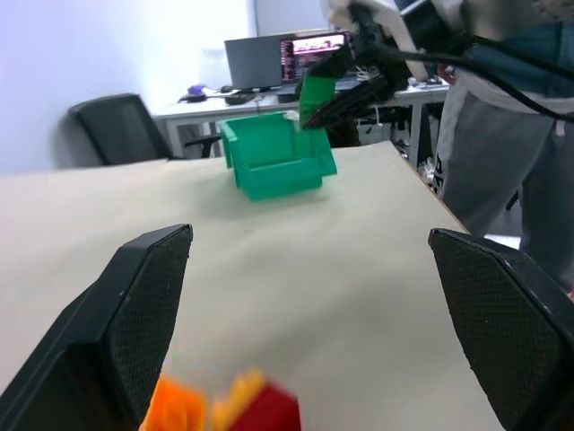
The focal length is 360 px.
Give me the depth of the point at (152, 339).
1. 3.5 centimetres 2. 29.6 centimetres 3. 14.5 centimetres 4. 7.1 centimetres
Answer:
4.
Give me the depth of the point at (437, 34).
1. 27.1 centimetres 2. 14.4 centimetres
Answer:
1.
Give me the depth of the point at (475, 274).
1. 15.6 centimetres 2. 7.8 centimetres
Answer:
2.
